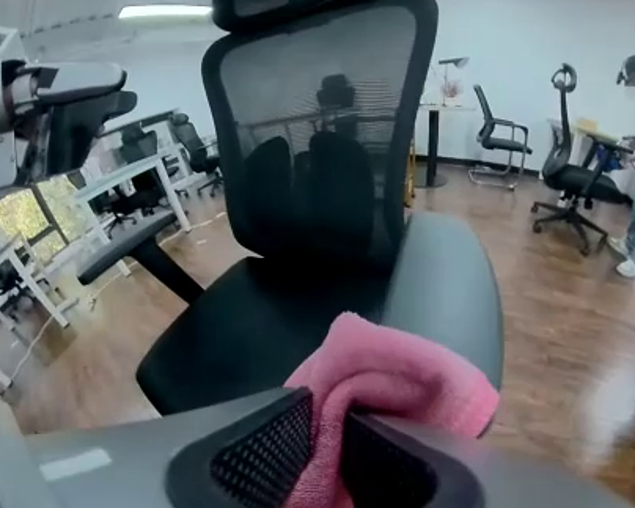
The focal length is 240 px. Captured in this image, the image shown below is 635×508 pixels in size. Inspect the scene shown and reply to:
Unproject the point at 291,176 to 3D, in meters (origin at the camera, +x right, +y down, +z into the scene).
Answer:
(-0.055, -0.163, 0.491)

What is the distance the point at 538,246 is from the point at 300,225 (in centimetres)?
160.7

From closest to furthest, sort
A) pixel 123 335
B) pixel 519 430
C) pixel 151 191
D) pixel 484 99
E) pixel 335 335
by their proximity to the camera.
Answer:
1. pixel 335 335
2. pixel 519 430
3. pixel 123 335
4. pixel 484 99
5. pixel 151 191

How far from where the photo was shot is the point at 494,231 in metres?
1.381

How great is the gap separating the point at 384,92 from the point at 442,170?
2653 mm

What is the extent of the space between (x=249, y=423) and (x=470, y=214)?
198.1 cm

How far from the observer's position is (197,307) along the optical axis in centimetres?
52.5

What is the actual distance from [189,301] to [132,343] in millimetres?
934

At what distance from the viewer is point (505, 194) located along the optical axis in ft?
6.129

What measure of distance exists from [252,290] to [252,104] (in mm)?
418

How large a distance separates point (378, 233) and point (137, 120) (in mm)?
4563

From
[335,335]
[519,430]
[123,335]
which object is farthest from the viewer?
[123,335]

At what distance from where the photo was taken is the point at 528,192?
6.130ft

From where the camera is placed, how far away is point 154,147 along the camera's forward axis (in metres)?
2.124

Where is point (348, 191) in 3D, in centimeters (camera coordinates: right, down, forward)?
(5.8, -12.2, 45.1)

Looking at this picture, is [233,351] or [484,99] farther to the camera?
[484,99]

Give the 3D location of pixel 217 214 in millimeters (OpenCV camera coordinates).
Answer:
(-1031, -415, 2366)

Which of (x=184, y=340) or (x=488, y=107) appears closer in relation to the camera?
(x=184, y=340)

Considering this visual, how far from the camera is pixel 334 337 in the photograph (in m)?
0.109

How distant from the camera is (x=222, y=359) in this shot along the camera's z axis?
40.3cm

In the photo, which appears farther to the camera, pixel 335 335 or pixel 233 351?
pixel 233 351

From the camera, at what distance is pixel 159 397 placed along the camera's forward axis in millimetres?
355

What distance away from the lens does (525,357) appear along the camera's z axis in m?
0.669
